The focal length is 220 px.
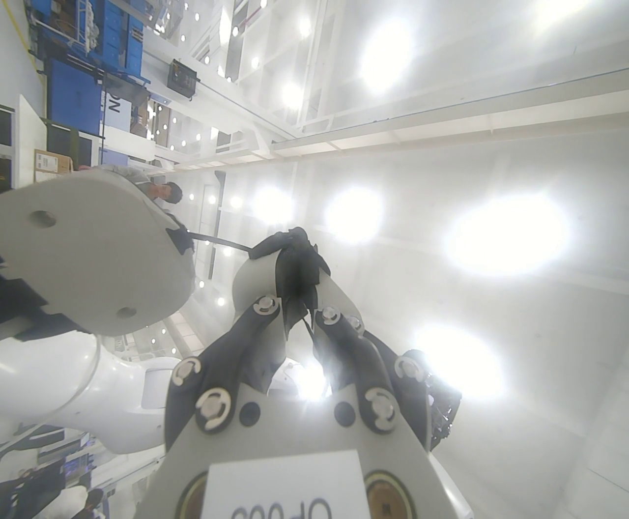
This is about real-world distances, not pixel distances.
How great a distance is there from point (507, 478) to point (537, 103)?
222.21 inches

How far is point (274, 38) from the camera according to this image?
483.9cm

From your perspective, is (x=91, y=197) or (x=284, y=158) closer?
(x=91, y=197)

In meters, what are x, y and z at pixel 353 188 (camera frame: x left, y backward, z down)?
(-1.080, -4.667, -1.472)

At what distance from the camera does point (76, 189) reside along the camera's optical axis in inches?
2.50

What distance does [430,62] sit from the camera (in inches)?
144.43

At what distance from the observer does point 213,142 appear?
18.944ft

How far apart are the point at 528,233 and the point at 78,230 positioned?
16.611ft

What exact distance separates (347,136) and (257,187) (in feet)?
8.361

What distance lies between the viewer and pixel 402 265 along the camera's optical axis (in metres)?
4.339

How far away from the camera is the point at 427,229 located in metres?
4.080

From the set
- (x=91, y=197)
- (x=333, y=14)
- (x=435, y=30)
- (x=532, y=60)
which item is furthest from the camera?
(x=333, y=14)

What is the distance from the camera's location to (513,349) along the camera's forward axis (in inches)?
146.86

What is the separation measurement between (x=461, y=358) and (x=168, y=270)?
534.5 centimetres

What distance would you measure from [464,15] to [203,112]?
15.818ft

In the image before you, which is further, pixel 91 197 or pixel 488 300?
pixel 488 300

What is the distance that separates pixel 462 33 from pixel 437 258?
356.6cm

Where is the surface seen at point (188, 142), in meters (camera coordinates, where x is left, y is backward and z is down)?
(3.062, -5.905, -3.103)

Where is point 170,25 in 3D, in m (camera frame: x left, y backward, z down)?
(2.496, -4.131, -4.388)

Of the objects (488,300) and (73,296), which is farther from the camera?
(488,300)

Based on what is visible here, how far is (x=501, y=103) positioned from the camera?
3187 mm

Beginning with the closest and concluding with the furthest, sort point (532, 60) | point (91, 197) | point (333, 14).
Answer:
point (91, 197), point (532, 60), point (333, 14)

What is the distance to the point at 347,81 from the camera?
4.360 m
